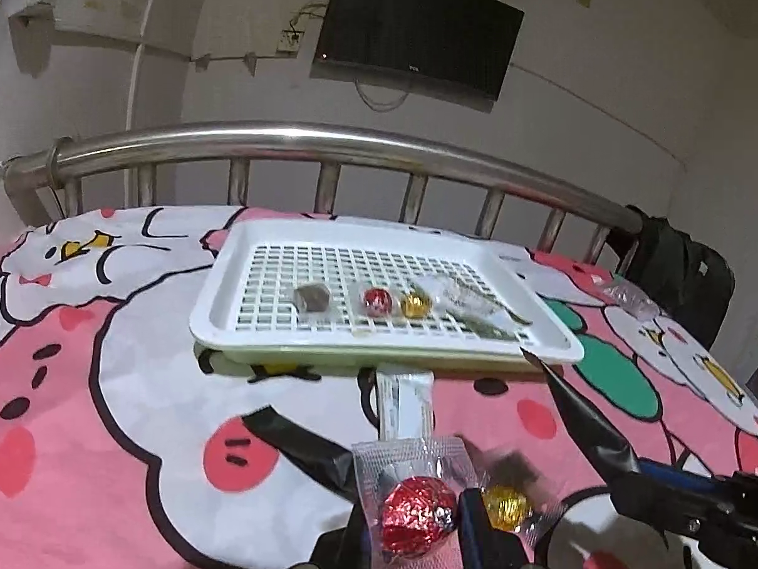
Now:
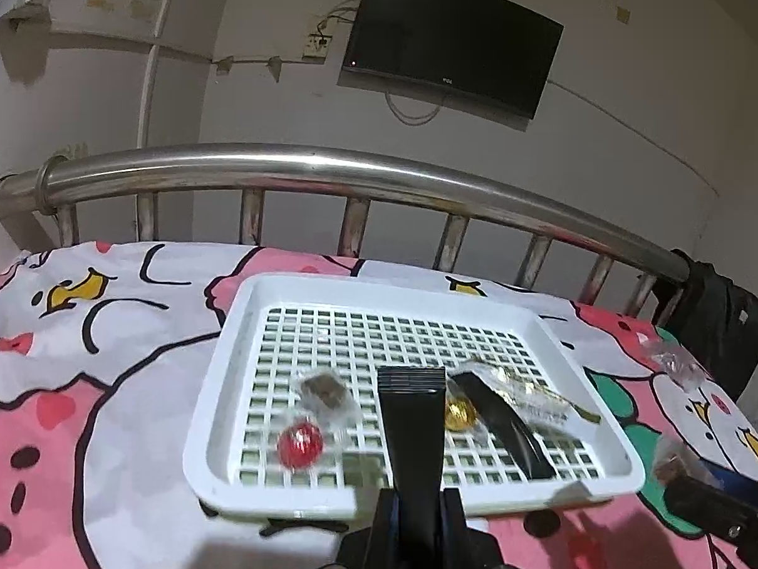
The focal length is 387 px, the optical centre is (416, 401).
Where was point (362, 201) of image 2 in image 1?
[333, 165]
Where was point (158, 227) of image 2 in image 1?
[156, 196]
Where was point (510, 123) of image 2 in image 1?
[475, 105]
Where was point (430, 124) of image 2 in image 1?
[398, 109]
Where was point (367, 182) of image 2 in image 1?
[338, 149]
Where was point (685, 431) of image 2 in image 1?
[636, 346]
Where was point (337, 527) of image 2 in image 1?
[312, 377]
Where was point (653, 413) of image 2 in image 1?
[603, 330]
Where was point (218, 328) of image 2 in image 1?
[213, 261]
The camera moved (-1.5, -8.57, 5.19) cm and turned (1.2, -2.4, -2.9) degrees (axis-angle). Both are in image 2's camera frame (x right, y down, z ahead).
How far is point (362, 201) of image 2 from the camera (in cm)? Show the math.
Same point in image 1: (333, 165)
Lens distortion: too large to triangulate
Depth by eye ≈ 43.2 cm
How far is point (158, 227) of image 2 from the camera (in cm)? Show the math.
Same point in image 1: (156, 196)
Lens distortion: too large to triangulate
Depth by eye ≈ 38.3 cm
